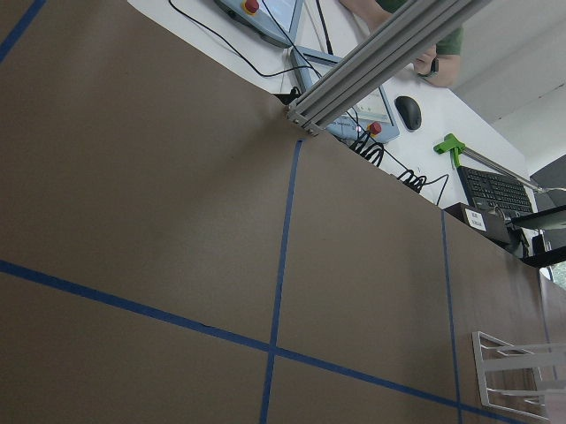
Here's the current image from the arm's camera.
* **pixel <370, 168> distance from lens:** 79.0 centimetres
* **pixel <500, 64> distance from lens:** 236.1 centimetres
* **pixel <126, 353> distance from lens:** 40.7 centimetres
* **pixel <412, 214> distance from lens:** 82.2 centimetres
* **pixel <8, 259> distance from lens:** 37.5 centimetres
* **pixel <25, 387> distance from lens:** 34.9 centimetres
